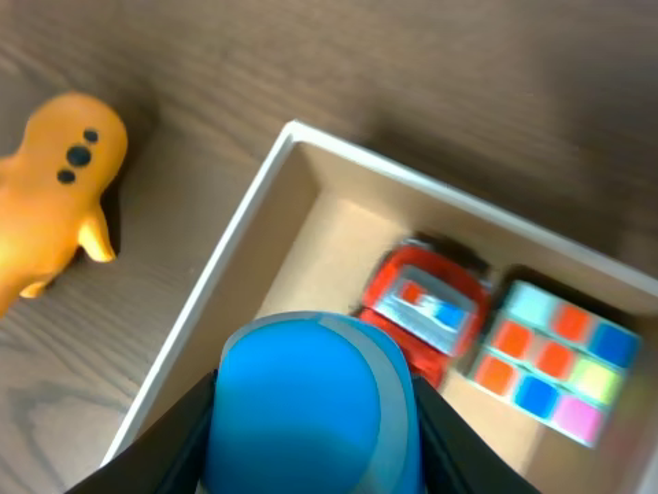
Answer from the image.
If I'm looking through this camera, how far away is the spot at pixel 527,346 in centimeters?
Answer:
approx. 21.4 centimeters
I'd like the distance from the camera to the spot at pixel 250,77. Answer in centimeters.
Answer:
approx. 31.8 centimeters
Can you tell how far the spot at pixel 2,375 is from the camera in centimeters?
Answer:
approx. 30.5 centimeters
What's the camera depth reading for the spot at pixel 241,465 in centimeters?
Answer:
approx. 7.0 centimeters
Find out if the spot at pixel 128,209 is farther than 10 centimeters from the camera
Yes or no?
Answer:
yes
